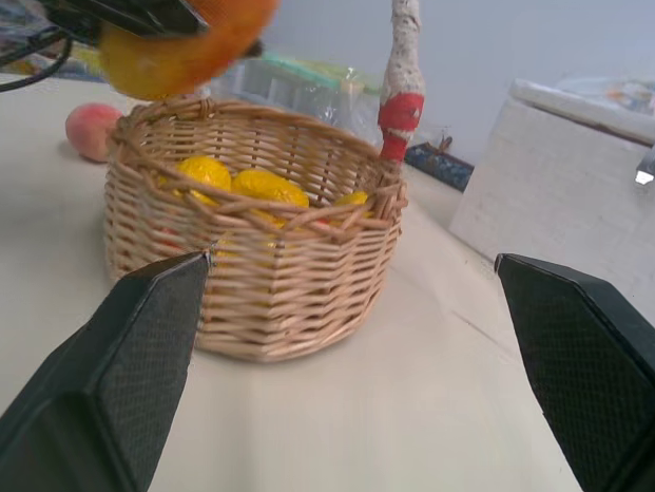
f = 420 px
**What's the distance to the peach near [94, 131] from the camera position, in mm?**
388 mm.

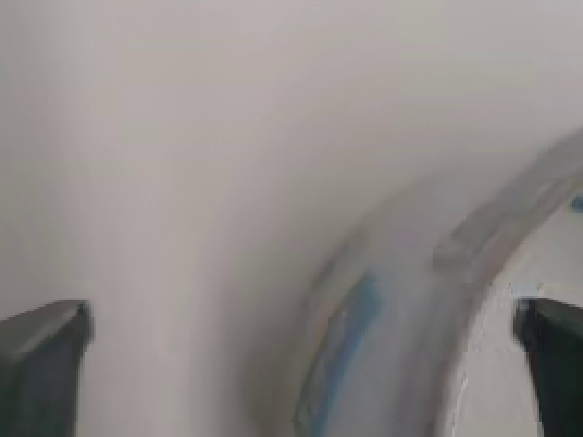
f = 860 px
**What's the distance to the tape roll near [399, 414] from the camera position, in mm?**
95 mm.

